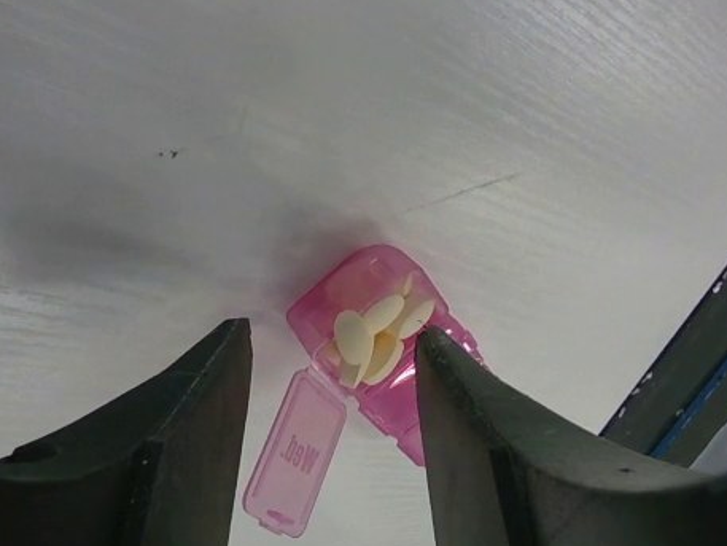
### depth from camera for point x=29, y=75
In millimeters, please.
Approximately 115 mm

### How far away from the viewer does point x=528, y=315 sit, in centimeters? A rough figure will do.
Approximately 24 cm

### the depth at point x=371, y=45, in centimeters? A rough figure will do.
Approximately 15 cm

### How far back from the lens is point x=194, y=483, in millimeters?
Approximately 94 mm

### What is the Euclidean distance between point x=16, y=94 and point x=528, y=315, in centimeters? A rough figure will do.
Approximately 19 cm

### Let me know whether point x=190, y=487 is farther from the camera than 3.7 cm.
Yep

